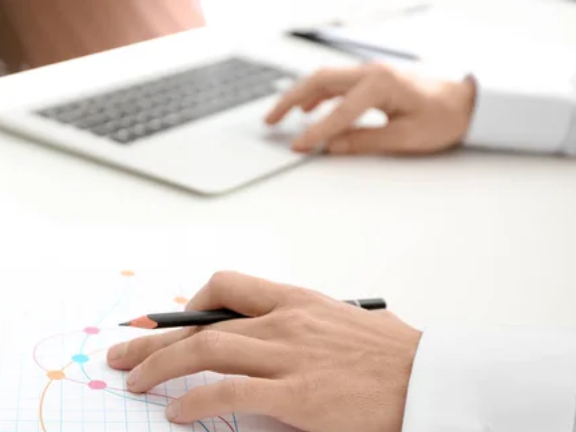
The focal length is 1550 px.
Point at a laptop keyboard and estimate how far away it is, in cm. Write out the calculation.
Pixel: (170, 100)
Edge pixels: (42, 114), (290, 74)
Apparent size = √((290 − 42)² + (114 − 74)²) = 251 px
True size ≈ 22.0 cm
Depth = focal length × true size ÷ apparent size = 1550 × 22.0 ÷ 251 = 135.9 cm
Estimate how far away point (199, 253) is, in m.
1.113
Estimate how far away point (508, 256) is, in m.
1.140
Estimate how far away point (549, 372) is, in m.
0.924
